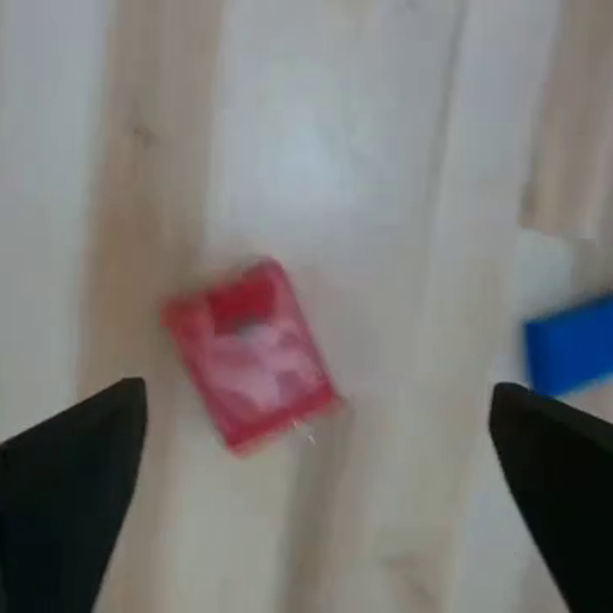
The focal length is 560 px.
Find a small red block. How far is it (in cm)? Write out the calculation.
Location: (247, 355)
Edges: (216, 284), (290, 428)
Size in pixels = √((290 - 216)² + (428 - 284)²) = 162 px
Actual size ≈ 5.8 cm
Distance = focal length × actual size / size in pixels = 560 × 5.8 / 162 = 20.0 cm
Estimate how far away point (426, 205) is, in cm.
22.9
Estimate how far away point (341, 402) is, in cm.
23.5
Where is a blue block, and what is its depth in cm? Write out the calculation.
Location: (590, 338)
Edges: (578, 303), (606, 376)
Size in pixels = √((606 - 578)² + (376 - 303)²) = 78 px
Actual size ≈ 3.5 cm
Distance = focal length × actual size / size in pixels = 560 × 3.5 / 78 = 25.1 cm
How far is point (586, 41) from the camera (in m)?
0.236
